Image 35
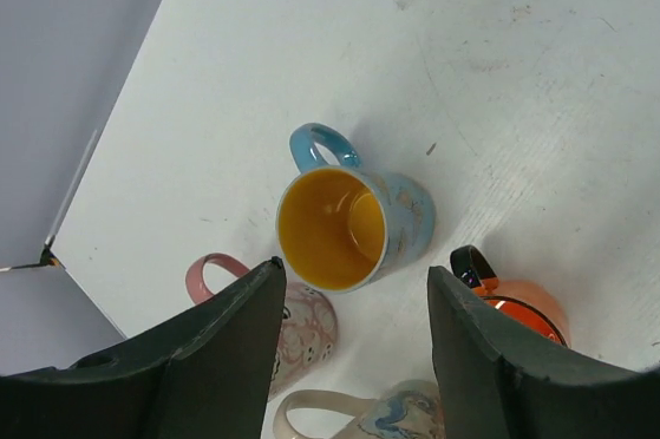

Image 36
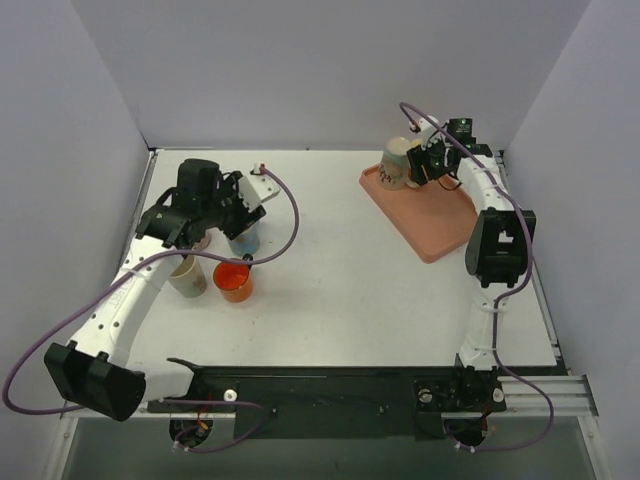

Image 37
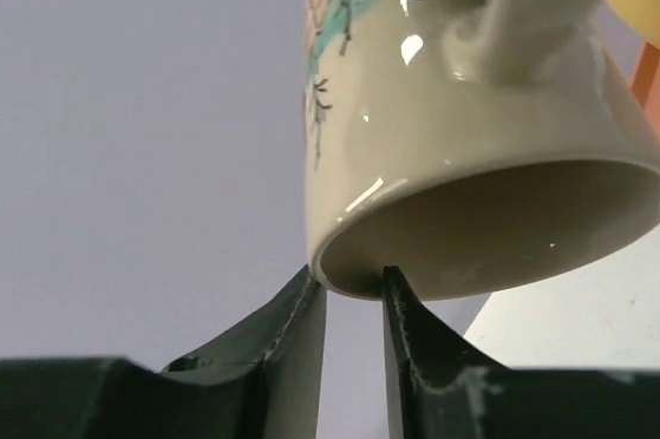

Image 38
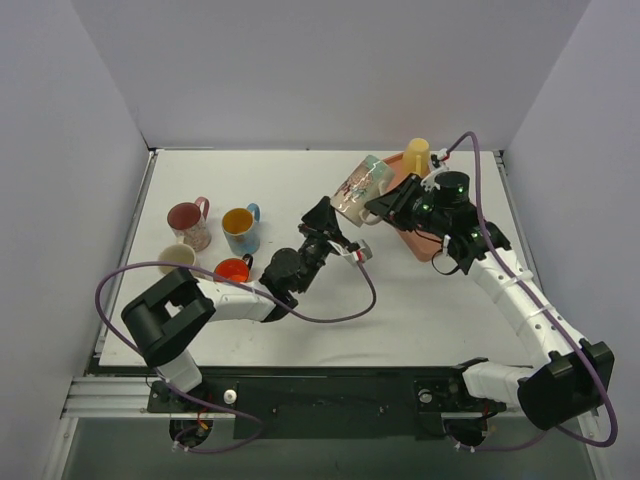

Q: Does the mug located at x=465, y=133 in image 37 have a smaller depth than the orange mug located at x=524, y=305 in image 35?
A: Yes
